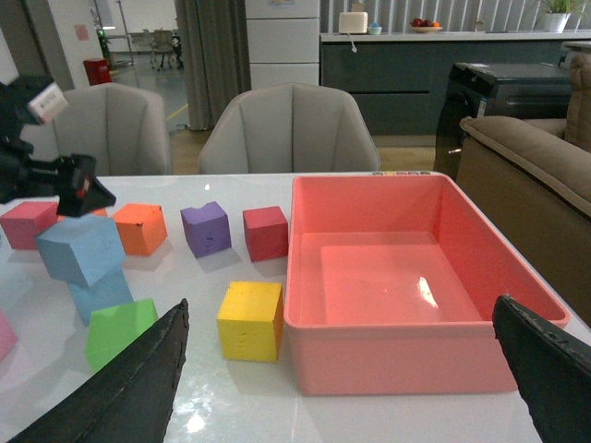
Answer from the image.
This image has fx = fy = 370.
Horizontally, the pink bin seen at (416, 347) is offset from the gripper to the right.
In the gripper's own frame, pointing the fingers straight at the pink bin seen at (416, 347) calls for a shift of 3.8 inches right and 7.1 inches down.
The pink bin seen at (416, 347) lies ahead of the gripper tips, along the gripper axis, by 5.8 inches.
